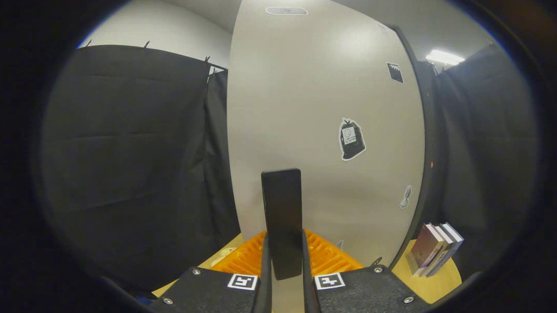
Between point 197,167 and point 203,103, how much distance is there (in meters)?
0.522

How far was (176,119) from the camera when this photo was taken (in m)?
0.907

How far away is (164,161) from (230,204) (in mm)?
524

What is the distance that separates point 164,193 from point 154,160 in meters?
0.219

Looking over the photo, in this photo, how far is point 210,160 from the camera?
107.6 cm

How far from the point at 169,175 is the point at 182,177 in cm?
9.7

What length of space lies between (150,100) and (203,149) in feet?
1.746

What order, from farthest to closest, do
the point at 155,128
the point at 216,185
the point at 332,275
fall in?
the point at 216,185, the point at 155,128, the point at 332,275

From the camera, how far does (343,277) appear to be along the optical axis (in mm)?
60

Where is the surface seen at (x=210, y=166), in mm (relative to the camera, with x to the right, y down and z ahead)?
(-457, 76, 1074)

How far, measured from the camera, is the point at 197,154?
1049 mm

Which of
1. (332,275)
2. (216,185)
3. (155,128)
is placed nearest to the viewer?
(332,275)

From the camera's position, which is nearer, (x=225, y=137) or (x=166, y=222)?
(x=166, y=222)

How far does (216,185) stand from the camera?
106.2cm

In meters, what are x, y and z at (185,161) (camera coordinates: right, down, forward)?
(-0.588, 0.033, 0.966)

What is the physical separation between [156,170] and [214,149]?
41.7 cm

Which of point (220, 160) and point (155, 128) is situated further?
point (220, 160)

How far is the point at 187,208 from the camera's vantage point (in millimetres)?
933

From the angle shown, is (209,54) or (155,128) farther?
(209,54)

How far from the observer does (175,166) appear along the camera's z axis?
0.897 m

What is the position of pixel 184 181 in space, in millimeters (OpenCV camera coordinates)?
(-591, 177, 945)

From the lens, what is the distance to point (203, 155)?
109.2cm

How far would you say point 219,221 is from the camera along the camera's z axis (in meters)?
1.054
